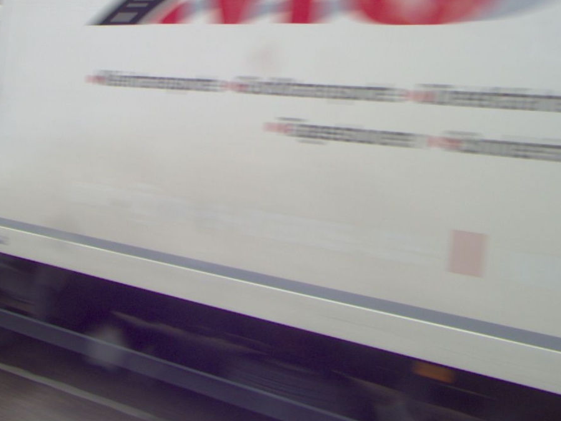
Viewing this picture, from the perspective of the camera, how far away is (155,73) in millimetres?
3325

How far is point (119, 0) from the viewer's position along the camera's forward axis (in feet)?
11.2

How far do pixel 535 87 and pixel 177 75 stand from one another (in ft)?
5.60

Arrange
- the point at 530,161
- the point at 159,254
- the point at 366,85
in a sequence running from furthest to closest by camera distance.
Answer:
1. the point at 159,254
2. the point at 366,85
3. the point at 530,161

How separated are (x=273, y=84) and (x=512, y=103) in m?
1.07

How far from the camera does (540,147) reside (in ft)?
8.58

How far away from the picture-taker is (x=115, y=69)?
343 centimetres

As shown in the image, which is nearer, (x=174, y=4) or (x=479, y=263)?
(x=479, y=263)

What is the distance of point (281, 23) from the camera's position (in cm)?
306

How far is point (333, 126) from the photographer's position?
2943 mm

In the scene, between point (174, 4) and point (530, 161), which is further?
point (174, 4)

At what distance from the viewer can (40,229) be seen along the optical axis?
3556 mm

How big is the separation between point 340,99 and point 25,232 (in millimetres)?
2061

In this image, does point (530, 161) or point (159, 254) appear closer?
point (530, 161)

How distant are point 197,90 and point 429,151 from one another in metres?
1.20

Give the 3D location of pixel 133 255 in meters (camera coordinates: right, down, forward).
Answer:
(-0.81, 0.24, 3.29)

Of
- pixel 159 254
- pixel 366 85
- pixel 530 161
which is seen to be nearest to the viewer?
pixel 530 161

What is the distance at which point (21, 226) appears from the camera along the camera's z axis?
3617 mm

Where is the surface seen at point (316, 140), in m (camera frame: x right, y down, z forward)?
(0.16, -0.32, 2.97)

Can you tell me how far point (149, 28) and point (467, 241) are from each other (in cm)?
196

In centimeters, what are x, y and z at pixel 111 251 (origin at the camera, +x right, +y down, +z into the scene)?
(-95, 22, 334)

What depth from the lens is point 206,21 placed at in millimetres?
3198

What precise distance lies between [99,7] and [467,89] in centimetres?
210
